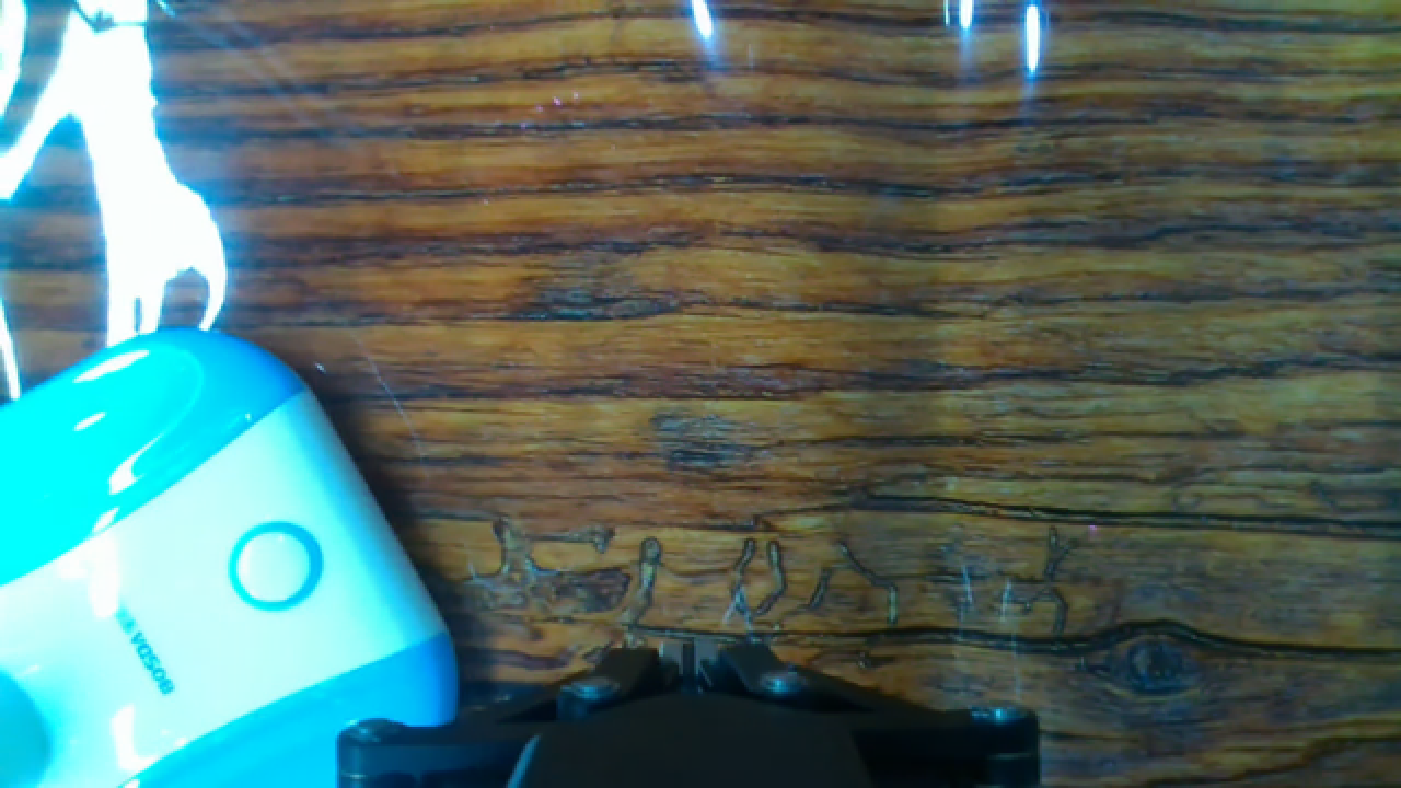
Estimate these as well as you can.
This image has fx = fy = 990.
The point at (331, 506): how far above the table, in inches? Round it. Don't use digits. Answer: one inch
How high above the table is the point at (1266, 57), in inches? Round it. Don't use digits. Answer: zero inches
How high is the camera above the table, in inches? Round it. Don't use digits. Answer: thirteen inches
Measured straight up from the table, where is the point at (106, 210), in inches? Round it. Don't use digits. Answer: zero inches
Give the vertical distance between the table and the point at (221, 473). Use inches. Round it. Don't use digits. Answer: one inch
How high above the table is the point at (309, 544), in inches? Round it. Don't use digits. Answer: one inch
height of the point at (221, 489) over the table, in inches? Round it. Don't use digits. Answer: one inch
